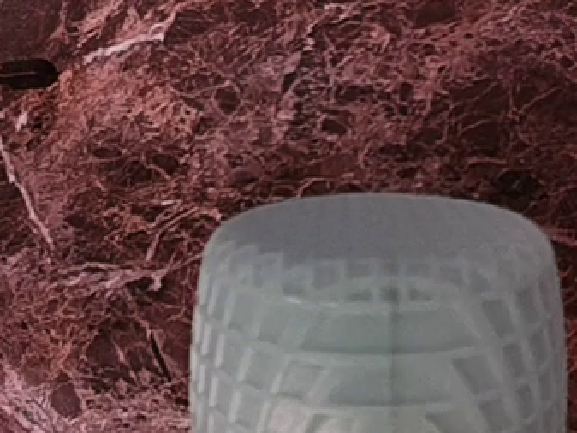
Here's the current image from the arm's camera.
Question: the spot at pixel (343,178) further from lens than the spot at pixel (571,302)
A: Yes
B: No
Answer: A

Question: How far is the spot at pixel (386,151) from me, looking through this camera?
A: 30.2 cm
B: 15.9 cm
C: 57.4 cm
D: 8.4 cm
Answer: B

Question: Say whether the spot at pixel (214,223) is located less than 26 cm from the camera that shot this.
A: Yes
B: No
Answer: A

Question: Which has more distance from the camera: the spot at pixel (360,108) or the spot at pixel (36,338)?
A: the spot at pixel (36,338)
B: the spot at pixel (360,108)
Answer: A

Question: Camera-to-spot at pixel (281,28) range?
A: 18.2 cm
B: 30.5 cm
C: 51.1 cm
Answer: A

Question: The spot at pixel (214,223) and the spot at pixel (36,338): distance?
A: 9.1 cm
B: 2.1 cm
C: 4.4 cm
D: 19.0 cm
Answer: A

